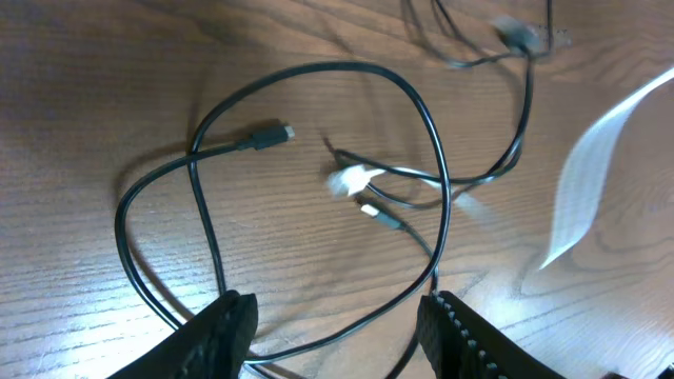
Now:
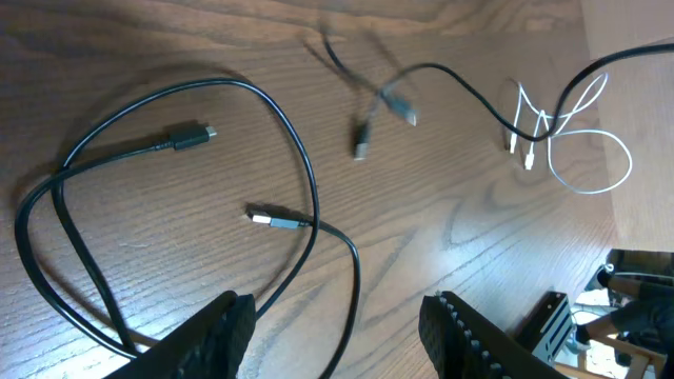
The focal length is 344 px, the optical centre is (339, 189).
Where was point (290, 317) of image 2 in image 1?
[356, 327]
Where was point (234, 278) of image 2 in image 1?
[316, 276]
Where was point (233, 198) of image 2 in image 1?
[332, 199]
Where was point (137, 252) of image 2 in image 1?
[242, 230]
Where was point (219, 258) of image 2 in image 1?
[308, 253]
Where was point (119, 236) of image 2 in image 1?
[231, 212]
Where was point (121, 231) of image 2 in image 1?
[234, 208]
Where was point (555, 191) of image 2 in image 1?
[640, 264]
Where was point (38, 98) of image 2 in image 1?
[198, 76]
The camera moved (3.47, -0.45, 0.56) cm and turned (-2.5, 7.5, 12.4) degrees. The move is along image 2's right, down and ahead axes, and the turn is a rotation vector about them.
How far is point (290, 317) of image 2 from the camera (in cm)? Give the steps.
Match in image 1: (356, 327)
Lens distortion: small
With the camera's turn undone = (356, 327) rotated by (2.5, -7.5, -12.4) degrees = (338, 308)
Parallax in x = 338 - 290 = 48 px
Pixels from centre = 338 - 339 = -1 px
Depth = (focal length * move right - pixels from centre * move ahead) / parallax = (344 * 3.47 - (-1) * 0.56) / 48 = (1193.68 - (-0.56)) / 48 = 1194.24 / 48 = 24.9 cm
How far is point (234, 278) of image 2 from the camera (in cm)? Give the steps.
Match in image 1: (316, 276)
Lens distortion: small
With the camera's turn undone = (316, 276) rotated by (2.5, -7.5, -12.4) degrees = (289, 269)
Parallax in x = 289 - 234 = 55 px
Pixels from centre = 289 - 339 = -50 px
Depth = (focal length * move right - pixels from centre * move ahead) / parallax = (344 * 3.47 - (-50) * 0.56) / 55 = (1193.68 - (-28)) / 55 = 1221.68 / 55 = 22.2 cm
